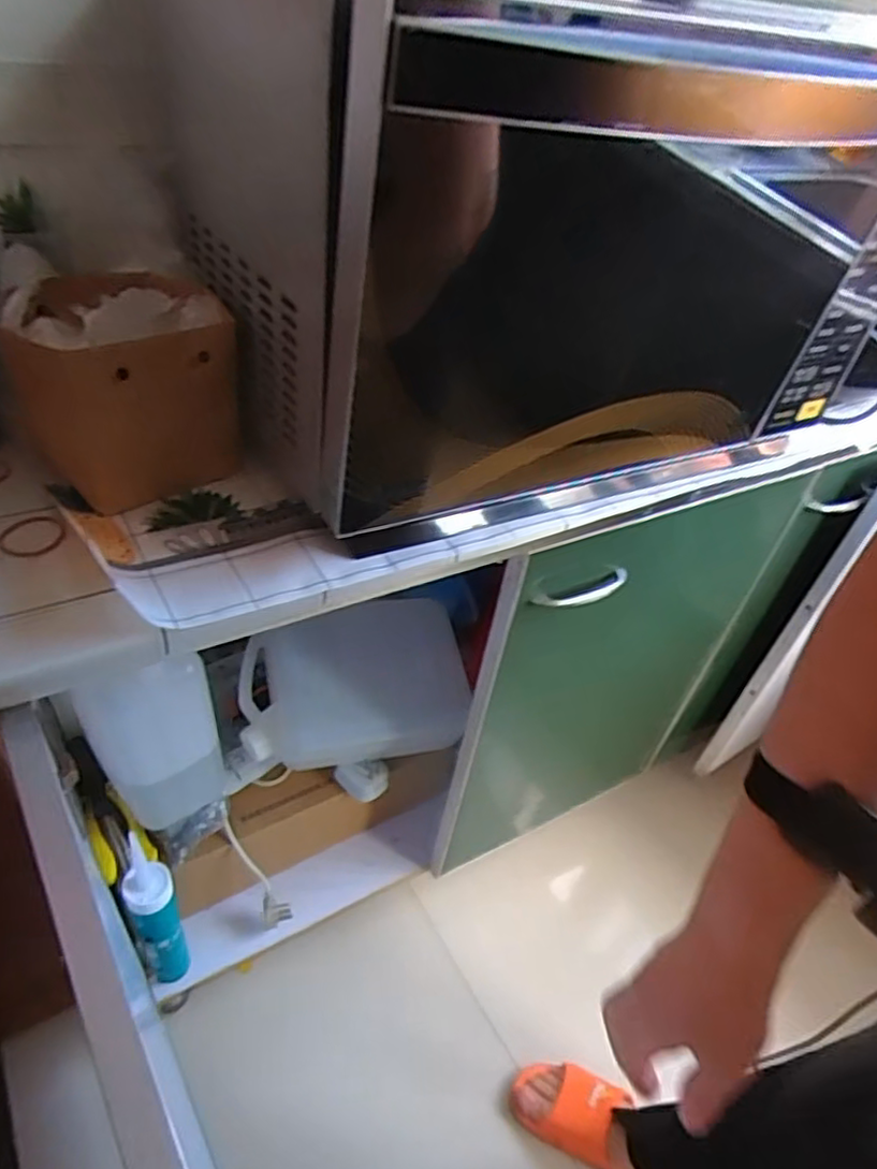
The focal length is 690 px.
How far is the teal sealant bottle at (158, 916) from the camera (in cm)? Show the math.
Endpoints: (134, 831), (167, 984)
Actual span ≈ 17.7 cm
Span in the image = √((167 − 134)² + (984 − 831)²) = 157 px
Distance from the camera = focal length × actual span / span in the image = 690 × 17.7 / 157 = 77.8 cm
